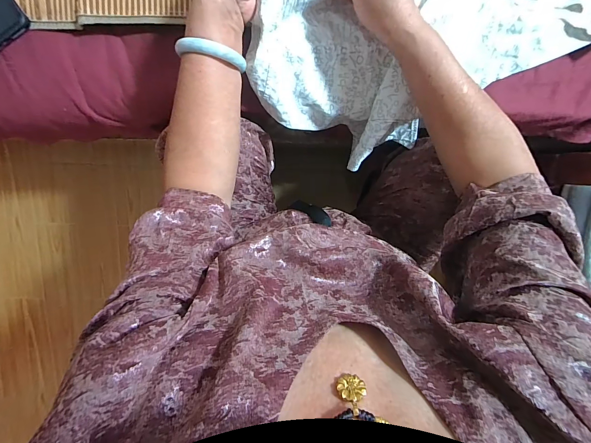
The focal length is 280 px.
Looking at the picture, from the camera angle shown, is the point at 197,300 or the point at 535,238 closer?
the point at 197,300

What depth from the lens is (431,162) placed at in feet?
1.33

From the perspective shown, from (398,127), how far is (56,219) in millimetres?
989

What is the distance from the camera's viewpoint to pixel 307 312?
257 mm

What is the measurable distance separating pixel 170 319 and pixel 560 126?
60.6 centimetres

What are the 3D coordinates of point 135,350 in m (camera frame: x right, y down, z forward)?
(-0.101, 0.082, 0.180)

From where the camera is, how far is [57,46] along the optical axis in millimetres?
371

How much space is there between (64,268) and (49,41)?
771mm

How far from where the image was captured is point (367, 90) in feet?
1.31

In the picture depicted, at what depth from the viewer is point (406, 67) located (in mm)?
330

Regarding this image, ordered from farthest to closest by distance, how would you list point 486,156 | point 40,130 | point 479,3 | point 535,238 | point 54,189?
point 54,189 → point 40,130 → point 479,3 → point 486,156 → point 535,238

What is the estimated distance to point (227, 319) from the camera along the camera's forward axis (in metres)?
0.24

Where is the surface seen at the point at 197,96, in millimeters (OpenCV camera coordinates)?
(-104, -133, 301)

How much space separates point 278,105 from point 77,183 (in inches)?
30.10

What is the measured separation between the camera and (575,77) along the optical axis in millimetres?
406

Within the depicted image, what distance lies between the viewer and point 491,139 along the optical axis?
12.36 inches

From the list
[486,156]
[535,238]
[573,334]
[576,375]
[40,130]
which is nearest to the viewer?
[576,375]

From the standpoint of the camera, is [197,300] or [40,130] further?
[40,130]

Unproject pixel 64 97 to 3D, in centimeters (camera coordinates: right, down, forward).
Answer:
(-31.7, -16.9, 38.9)

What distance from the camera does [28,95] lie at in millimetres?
384

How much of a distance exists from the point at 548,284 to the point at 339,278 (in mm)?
174

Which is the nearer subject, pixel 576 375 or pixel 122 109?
pixel 576 375

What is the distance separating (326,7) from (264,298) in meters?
0.37
